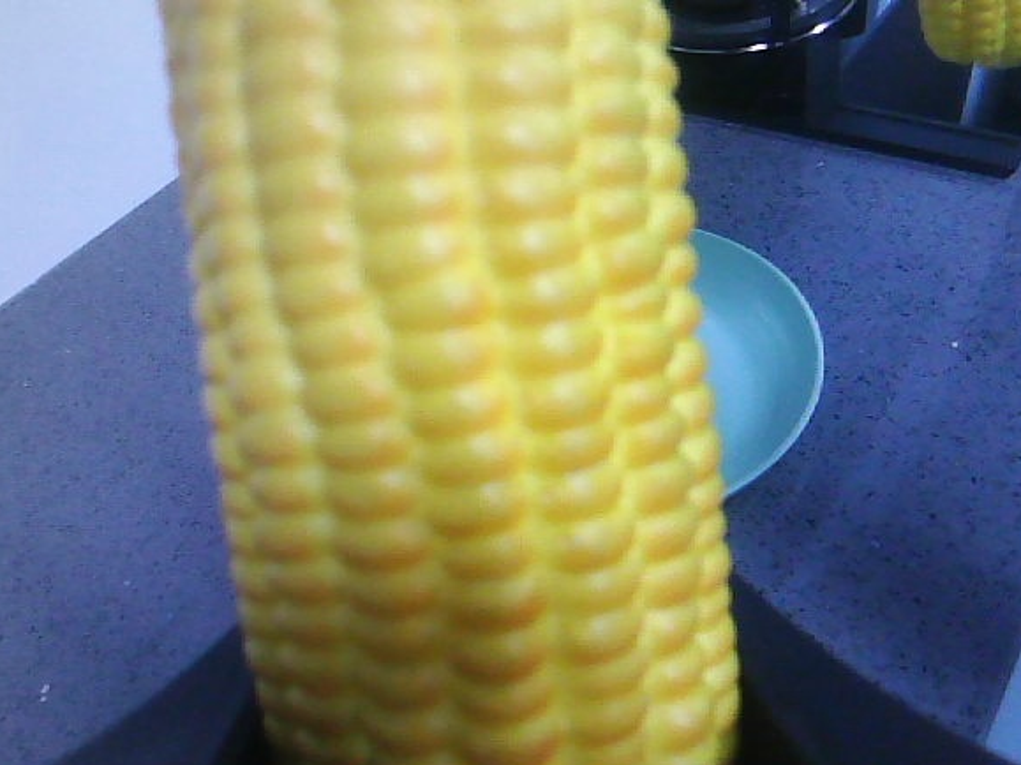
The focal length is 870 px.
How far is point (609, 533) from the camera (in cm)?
7.6
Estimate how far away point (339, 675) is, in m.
0.078
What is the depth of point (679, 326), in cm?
8.3
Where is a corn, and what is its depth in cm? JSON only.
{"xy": [441, 212], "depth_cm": 7.0}
